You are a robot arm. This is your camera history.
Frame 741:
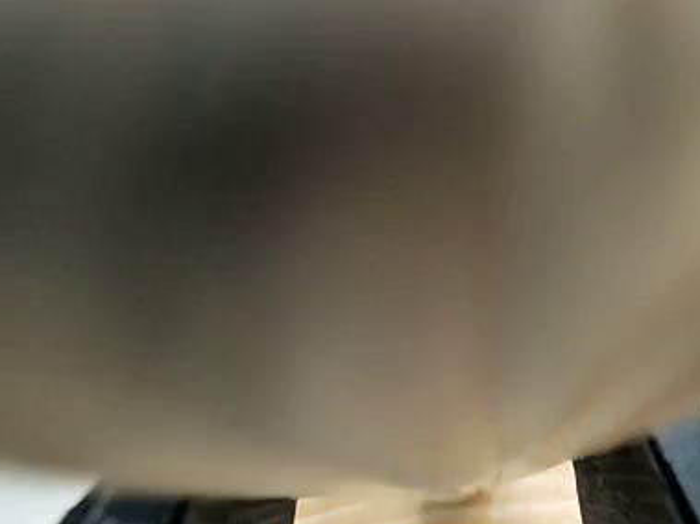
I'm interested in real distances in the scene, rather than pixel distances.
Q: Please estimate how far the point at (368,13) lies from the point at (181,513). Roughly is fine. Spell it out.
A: fifty-two millimetres
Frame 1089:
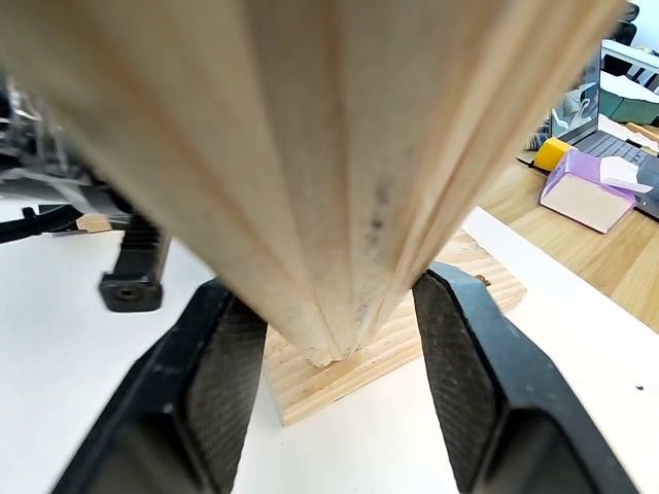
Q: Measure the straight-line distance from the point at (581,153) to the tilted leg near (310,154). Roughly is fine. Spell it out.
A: five hundred sixty-one millimetres
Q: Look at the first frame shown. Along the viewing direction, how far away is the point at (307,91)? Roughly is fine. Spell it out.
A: forty-three millimetres
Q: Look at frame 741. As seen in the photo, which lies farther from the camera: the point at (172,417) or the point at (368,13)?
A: the point at (172,417)
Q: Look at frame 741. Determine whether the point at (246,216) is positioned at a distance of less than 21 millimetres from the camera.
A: no
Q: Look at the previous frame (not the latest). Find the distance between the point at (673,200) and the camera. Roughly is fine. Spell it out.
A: forty-eight millimetres
